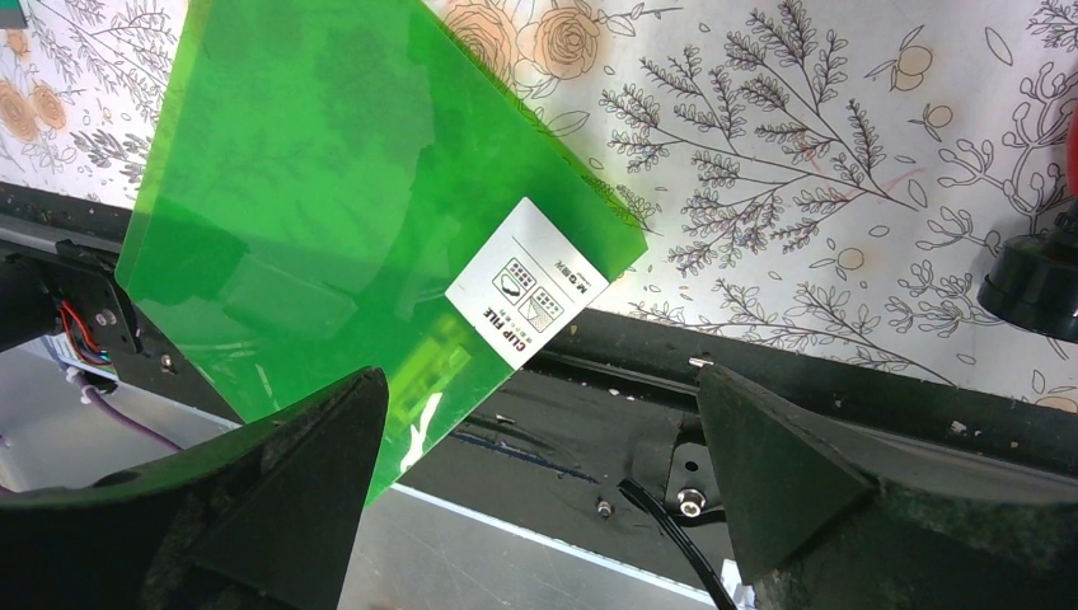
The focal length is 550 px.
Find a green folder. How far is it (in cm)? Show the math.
Pixel: (350, 158)
Opposite edges: (179, 48), (499, 384)
Apparent size = sqrt((499 - 179)^2 + (384 - 48)^2) = 464 px
True size: about 24.7 cm
Depth = focal length * true size / apparent size = 550 * 24.7 / 464 = 29.3 cm
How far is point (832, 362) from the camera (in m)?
0.24
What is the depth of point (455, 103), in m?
0.24
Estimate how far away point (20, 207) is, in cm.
43.7
